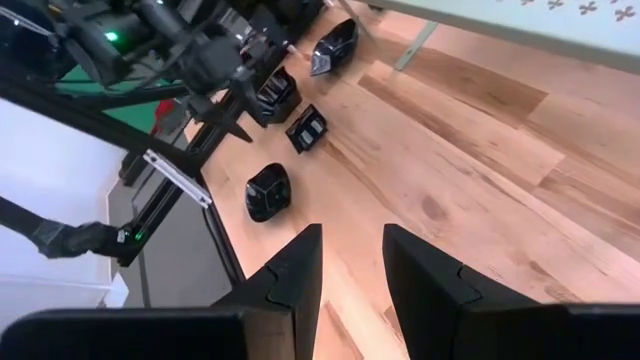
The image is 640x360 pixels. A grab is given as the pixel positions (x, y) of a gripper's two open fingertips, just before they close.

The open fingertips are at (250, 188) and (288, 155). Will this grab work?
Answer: No

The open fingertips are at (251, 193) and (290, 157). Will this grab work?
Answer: Yes

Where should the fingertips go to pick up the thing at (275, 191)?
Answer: [[259, 225], [299, 198]]

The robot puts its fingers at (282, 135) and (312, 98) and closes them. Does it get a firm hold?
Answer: No

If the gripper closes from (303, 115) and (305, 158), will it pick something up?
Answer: Yes

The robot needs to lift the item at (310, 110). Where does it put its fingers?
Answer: [[292, 151], [328, 110]]

